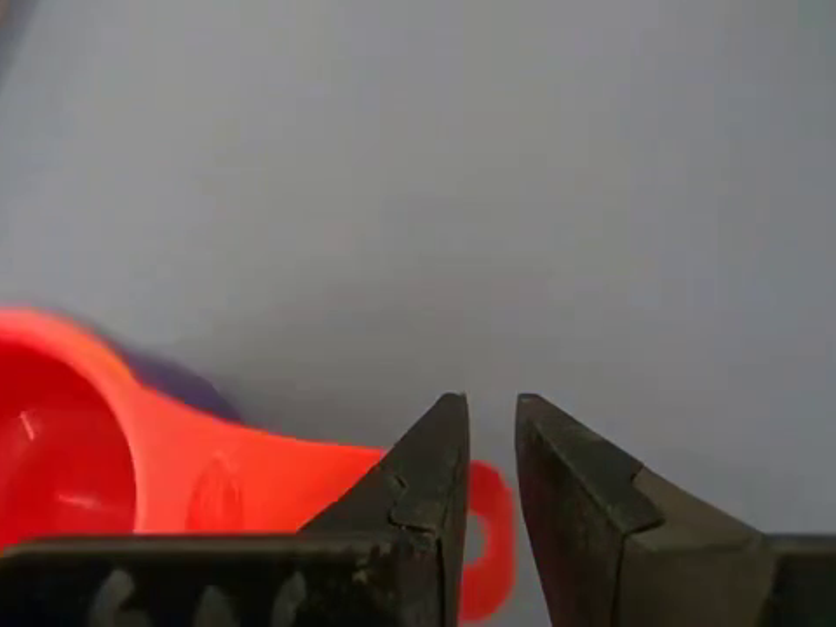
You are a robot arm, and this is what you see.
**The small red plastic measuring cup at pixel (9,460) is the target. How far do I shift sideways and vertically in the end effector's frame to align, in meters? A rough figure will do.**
left by 0.12 meters and down by 0.03 meters

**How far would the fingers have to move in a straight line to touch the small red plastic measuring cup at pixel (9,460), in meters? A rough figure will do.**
about 0.13 meters

